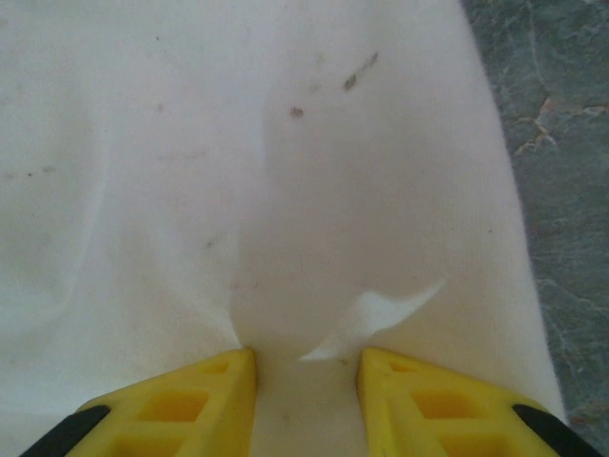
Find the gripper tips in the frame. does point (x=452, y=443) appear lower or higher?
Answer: Point (x=452, y=443) is lower in the frame.
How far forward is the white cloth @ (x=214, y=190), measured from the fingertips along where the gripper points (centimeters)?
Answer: Along the tool axis, the white cloth @ (x=214, y=190) sits beyond the tool tip by 2.3 centimeters.
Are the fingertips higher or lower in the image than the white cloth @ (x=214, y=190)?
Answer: In the image, the fingertips appear lower than the white cloth @ (x=214, y=190).
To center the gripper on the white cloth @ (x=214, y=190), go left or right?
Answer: Compared with the jaws, the white cloth @ (x=214, y=190) is off to the left.
